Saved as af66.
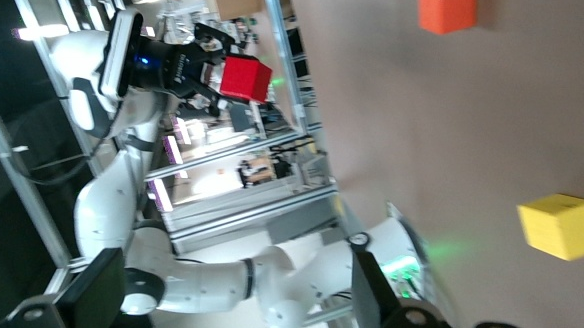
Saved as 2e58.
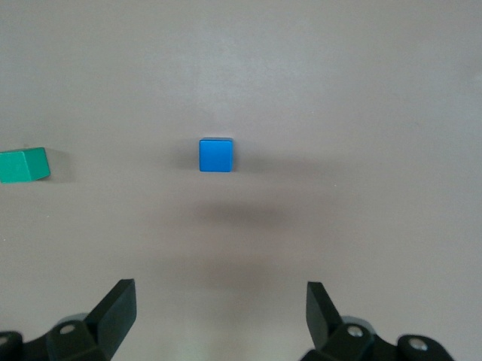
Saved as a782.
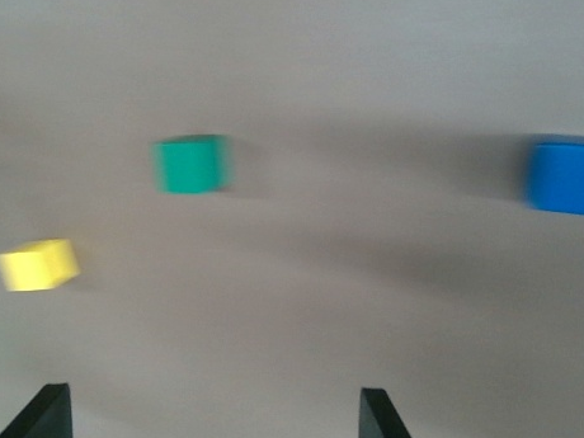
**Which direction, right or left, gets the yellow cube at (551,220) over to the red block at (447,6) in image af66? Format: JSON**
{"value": "left"}

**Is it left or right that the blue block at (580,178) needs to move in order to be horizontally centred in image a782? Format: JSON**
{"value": "left"}

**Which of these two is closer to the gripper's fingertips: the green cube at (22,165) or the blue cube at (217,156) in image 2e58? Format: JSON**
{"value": "blue cube"}

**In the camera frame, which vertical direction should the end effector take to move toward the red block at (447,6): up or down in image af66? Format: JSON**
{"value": "up"}

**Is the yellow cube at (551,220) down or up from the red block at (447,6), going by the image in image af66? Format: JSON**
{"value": "down"}

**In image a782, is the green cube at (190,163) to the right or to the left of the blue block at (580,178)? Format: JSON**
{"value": "left"}

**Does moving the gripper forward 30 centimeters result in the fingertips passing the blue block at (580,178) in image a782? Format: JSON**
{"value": true}

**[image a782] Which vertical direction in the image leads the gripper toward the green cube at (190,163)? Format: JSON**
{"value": "up"}

